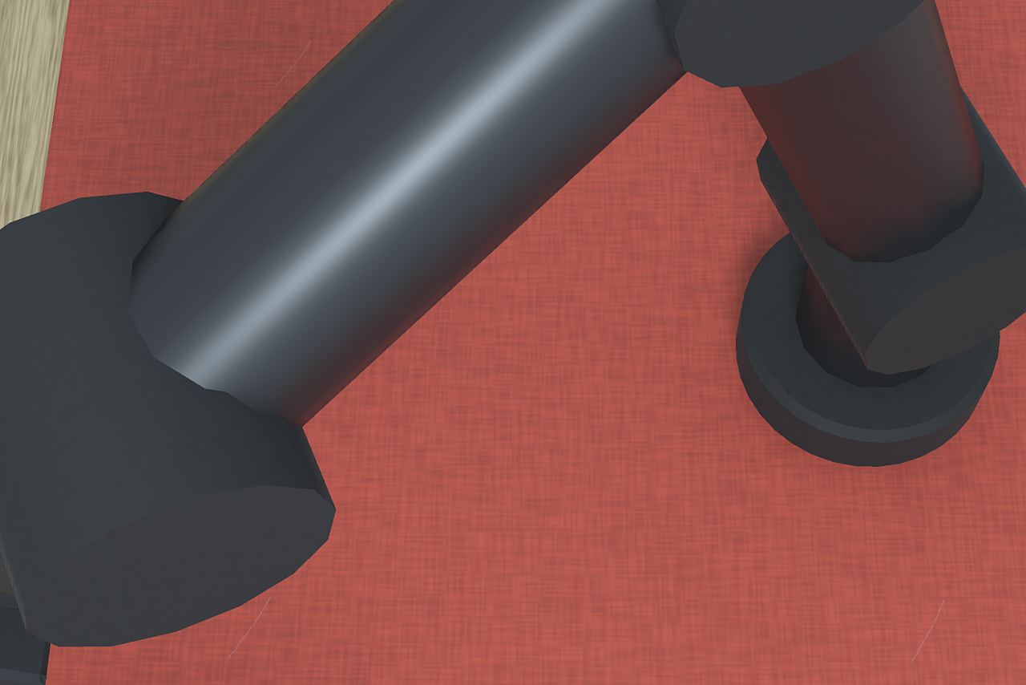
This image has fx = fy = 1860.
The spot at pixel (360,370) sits 19.5 inches from the camera.
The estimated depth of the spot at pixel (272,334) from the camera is 18.4 inches.
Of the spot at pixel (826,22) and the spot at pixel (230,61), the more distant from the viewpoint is the spot at pixel (230,61).
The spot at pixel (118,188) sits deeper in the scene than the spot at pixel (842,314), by 6.8 inches.
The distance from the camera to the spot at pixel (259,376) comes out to 18.6 inches.
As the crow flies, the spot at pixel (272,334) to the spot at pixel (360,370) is 1.4 inches.
